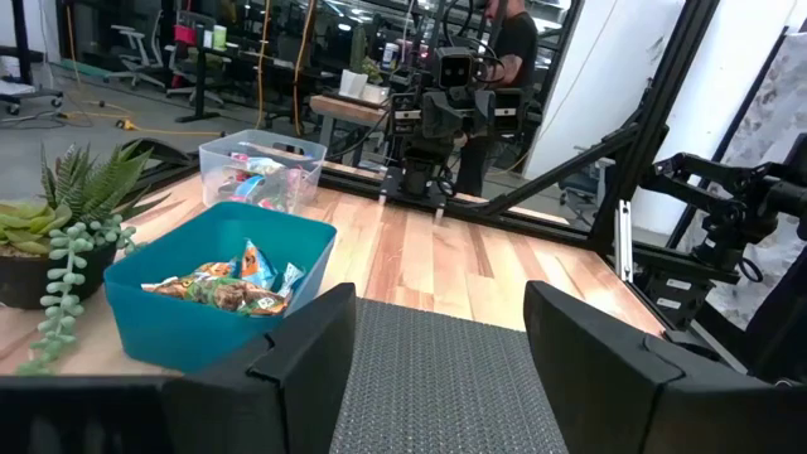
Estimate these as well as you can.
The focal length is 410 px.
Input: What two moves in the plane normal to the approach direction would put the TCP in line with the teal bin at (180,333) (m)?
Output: 0.164 m left, 0.105 m down.
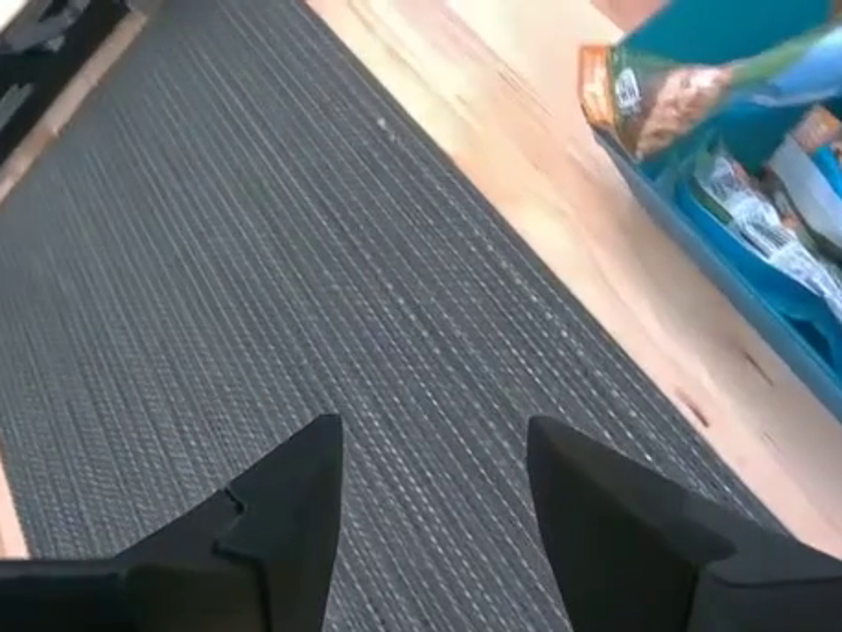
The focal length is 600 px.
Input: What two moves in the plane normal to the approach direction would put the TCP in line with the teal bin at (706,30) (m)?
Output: 0.098 m right, 0.081 m up.
